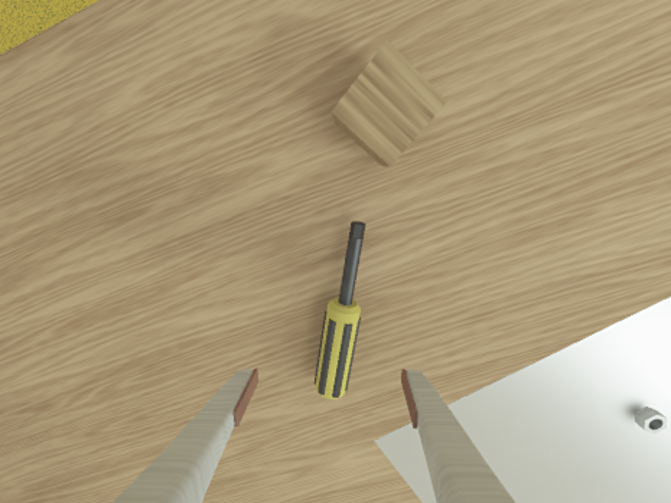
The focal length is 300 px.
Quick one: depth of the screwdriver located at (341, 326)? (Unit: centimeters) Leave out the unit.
20.1
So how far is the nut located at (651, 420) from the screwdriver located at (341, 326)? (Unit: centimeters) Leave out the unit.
25.1
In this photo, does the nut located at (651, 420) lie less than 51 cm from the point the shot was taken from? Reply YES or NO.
YES
